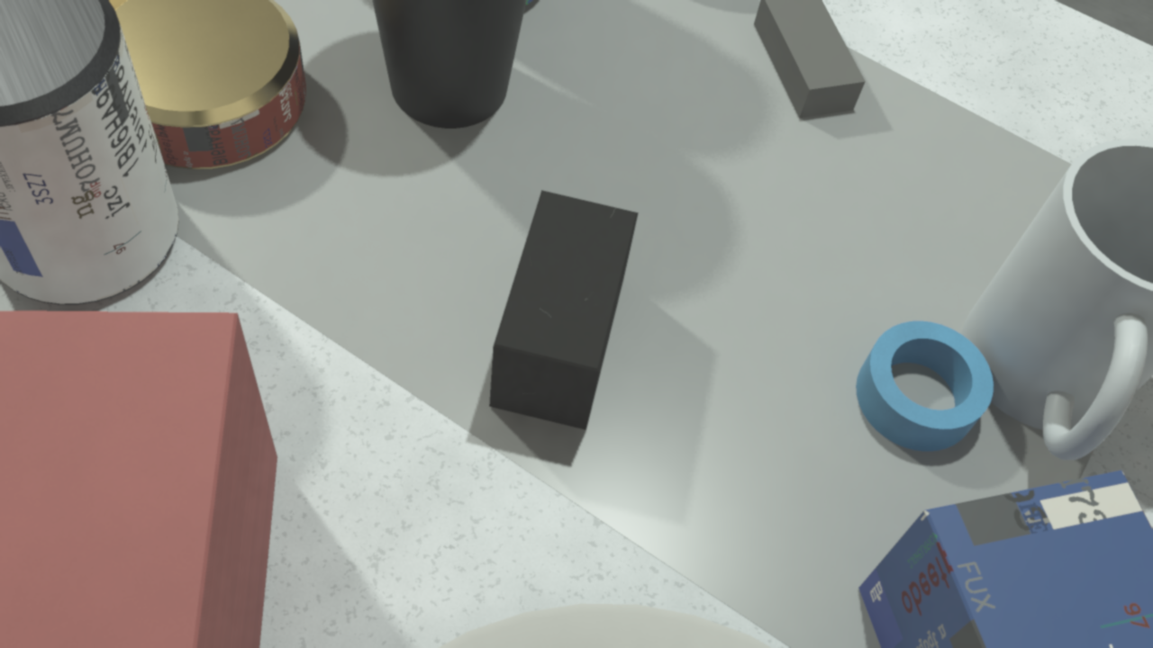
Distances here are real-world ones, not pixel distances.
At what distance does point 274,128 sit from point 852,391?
0.263 m

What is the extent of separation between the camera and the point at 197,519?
1.027 ft

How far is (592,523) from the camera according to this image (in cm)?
42.9

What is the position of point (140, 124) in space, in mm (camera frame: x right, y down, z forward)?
(-155, -71, 419)

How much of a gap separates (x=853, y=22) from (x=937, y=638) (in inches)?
12.98

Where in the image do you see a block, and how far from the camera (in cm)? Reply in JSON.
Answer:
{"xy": [809, 56], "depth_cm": 54.2}

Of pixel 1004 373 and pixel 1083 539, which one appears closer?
pixel 1083 539

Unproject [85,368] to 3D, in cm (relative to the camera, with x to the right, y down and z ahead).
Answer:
(-13.9, 1.3, 33.4)

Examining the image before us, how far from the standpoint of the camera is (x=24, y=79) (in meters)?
0.374

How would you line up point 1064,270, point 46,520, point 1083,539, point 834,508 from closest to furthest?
point 46,520 < point 1083,539 < point 1064,270 < point 834,508

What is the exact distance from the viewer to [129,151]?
1.360 ft

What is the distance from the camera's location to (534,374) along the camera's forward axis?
16.64 inches

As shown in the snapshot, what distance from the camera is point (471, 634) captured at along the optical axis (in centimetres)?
38.5

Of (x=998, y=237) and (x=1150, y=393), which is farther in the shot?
(x=998, y=237)

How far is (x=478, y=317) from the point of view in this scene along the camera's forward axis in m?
0.472

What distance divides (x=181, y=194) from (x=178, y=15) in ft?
0.252

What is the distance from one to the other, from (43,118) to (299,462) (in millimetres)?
146

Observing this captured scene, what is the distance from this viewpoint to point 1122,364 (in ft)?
1.277
